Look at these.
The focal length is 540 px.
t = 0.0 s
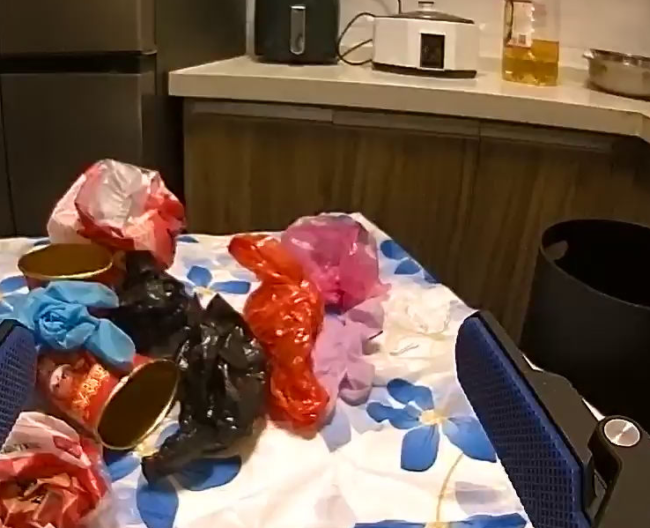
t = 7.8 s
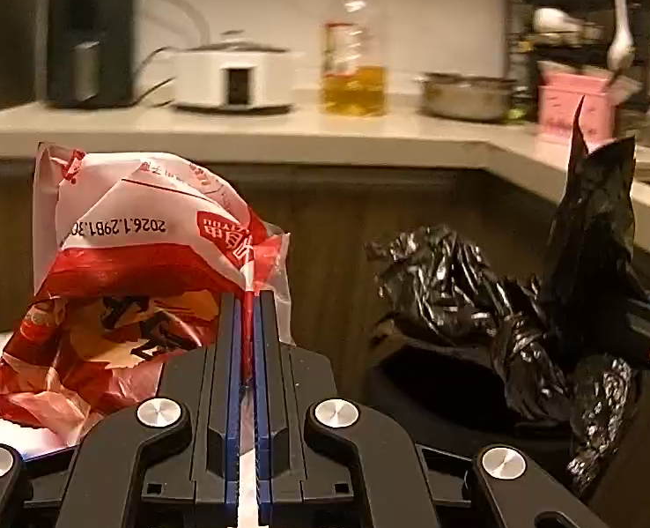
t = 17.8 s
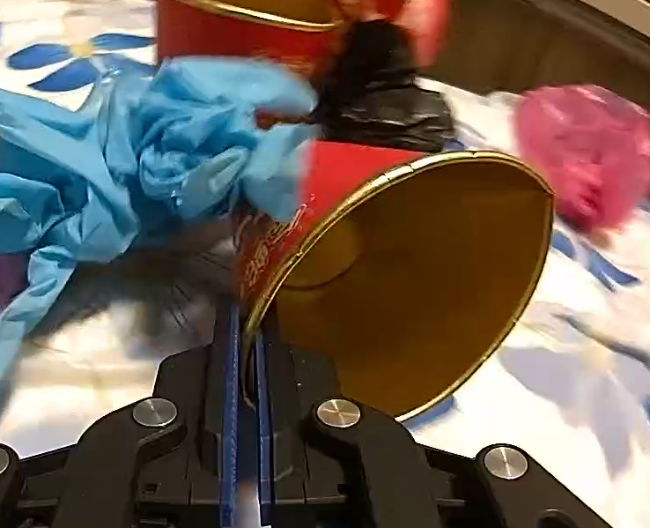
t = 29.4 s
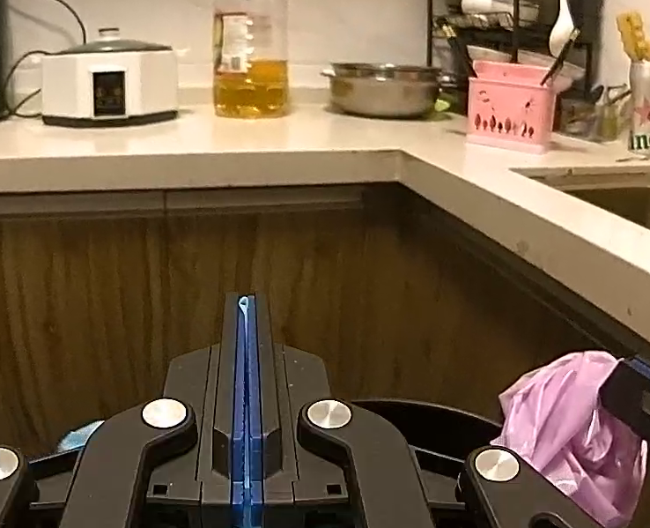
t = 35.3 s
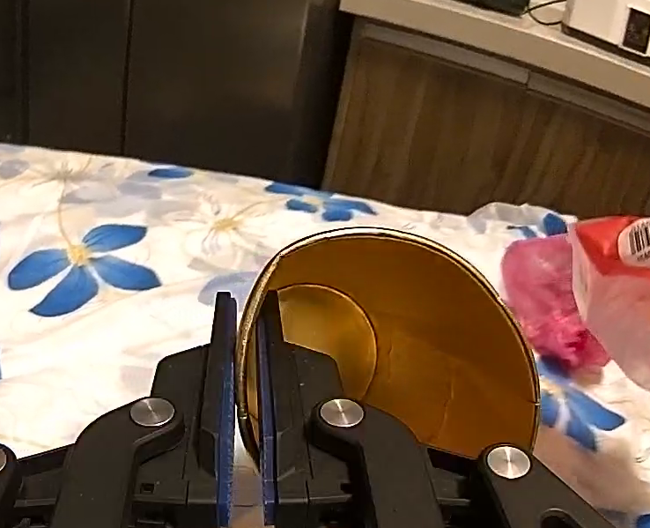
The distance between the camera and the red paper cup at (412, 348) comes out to 0.133 meters.
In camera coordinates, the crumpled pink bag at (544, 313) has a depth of 0.351 meters.
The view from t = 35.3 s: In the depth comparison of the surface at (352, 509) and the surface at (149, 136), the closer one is the surface at (352, 509).
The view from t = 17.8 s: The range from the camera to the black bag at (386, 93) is 0.212 meters.
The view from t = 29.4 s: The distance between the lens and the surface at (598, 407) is 0.168 meters.
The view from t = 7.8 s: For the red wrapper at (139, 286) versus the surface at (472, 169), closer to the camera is the red wrapper at (139, 286).
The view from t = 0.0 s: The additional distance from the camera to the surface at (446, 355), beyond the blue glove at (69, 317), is 0.148 meters.
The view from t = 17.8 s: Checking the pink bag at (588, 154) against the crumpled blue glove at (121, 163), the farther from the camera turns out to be the pink bag.
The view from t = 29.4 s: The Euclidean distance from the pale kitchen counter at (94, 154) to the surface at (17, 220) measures 0.149 meters.
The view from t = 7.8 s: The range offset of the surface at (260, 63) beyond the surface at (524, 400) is 0.846 meters.
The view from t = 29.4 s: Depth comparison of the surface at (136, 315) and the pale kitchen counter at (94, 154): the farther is the surface at (136, 315).
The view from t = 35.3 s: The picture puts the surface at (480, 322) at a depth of 0.119 meters.
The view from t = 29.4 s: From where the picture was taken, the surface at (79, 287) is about 0.717 meters away.
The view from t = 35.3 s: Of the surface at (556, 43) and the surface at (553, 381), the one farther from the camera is the surface at (556, 43).
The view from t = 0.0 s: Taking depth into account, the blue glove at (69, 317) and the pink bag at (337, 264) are 0.264 meters apart.
